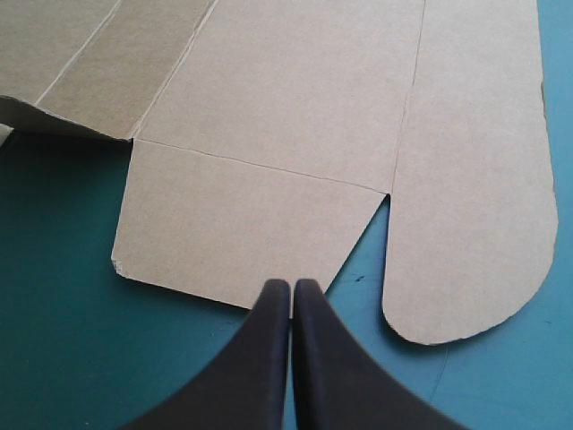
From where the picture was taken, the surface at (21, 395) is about 22.7 cm away.
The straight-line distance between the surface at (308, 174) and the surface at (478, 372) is 14.6 cm.
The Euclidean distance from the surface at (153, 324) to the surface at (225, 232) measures 6.5 cm.
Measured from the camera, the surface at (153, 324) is 24.5 cm away.
